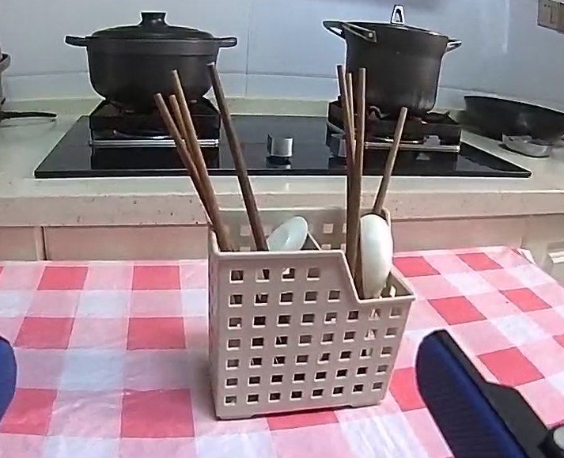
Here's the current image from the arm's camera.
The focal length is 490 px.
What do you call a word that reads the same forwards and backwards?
A palindrome

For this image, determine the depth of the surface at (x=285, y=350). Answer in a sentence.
The distance between the lens and the surface at (x=285, y=350) is 34.2 cm.

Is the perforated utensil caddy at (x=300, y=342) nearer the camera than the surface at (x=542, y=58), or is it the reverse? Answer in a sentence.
The nearer to the camera, of the perforated utensil caddy at (x=300, y=342) and the surface at (x=542, y=58), is the perforated utensil caddy at (x=300, y=342).

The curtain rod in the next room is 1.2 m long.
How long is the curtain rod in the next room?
The curtain rod is 1.2 m long.

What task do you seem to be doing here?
I seem to be reaching toward the holder on the table, perhaps to take out or put in a utensil.

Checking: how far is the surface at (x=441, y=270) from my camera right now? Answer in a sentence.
Measured from the camera, the surface at (x=441, y=270) is 64.1 cm away.

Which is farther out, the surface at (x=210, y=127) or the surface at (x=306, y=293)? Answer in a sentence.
From the camera's viewpoint, the farther of the surface at (x=210, y=127) and the surface at (x=306, y=293) is the surface at (x=210, y=127).

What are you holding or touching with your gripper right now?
The gripper isn't holding or touching anything.

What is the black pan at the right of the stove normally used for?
Frying food

